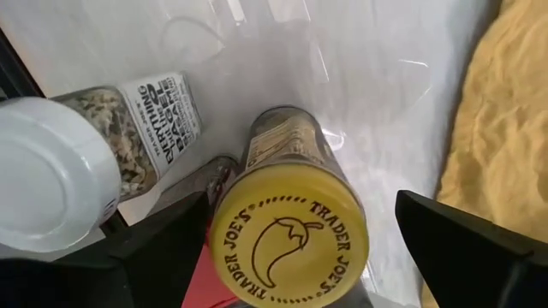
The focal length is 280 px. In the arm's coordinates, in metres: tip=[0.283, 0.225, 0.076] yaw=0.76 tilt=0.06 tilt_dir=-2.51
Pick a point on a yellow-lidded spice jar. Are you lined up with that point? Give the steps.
Yellow-lidded spice jar: pixel (289, 231)
Where the gripper would land: (306, 202)
Offset right in the image ≈ -0.006 m
Offset up in the image ≈ 0.006 m, after correcting for the viewing angle (in raw pixels, the point is below the landing spot)
Image right, in the arm's axes = (cos(yaw), sin(yaw)) = (cos(0.76), sin(0.76)) = (0.725, 0.689)
Image up, in the arm's axes = (-sin(yaw), cos(yaw)) = (-0.689, 0.725)
Move = offset right * image right + offset up * image up = -0.006 * (0.725, 0.689) + 0.006 * (-0.689, 0.725) = (-0.008, 0.000) m
Goal = tip + move = (0.283, 0.225) + (-0.008, 0.000) = (0.275, 0.225) m
Distance to move = sqrt((-0.008)^2 + 0.000^2) = 0.008 m
Lined up (within 0.02 m)? 0.008 < 0.02, so yes
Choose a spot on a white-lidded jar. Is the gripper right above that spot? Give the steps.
White-lidded jar: pixel (51, 171)
Where the gripper would land: (306, 202)
Offset right in the image ≈ -0.071 m
Offset up in the image ≈ 0.024 m
Image right, in the arm's axes = (cos(yaw), sin(yaw)) = (cos(0.76), sin(0.76)) = (0.725, 0.689)
Image up, in the arm's axes = (-sin(yaw), cos(yaw)) = (-0.689, 0.725)
Move = offset right * image right + offset up * image up = -0.071 * (0.725, 0.689) + 0.024 * (-0.689, 0.725) = (-0.068, -0.032) m
Goal = tip + move = (0.283, 0.225) + (-0.068, -0.032) = (0.215, 0.193) m
Distance to move = sqrt((-0.068)^2 + (-0.032)^2) = 0.075 m
Lined up (within 0.02 m)? 0.075 >= 0.02, so no
